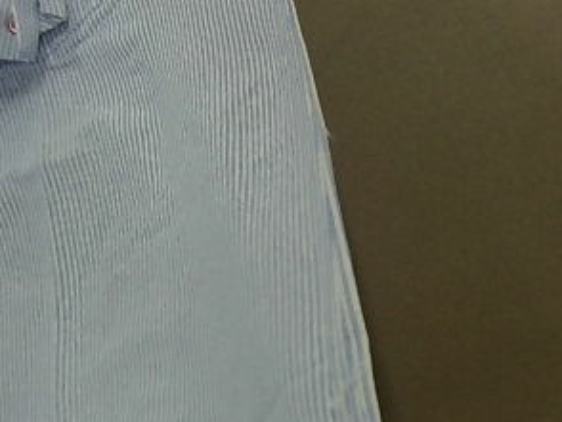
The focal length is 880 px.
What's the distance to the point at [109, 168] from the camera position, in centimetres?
35.8 cm.

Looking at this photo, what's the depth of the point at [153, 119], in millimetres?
364 mm.

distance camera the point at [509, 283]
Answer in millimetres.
336 mm.

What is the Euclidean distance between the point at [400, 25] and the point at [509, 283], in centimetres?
12.1 cm.

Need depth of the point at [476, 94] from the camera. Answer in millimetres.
359 mm.

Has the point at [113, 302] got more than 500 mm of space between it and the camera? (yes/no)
No.

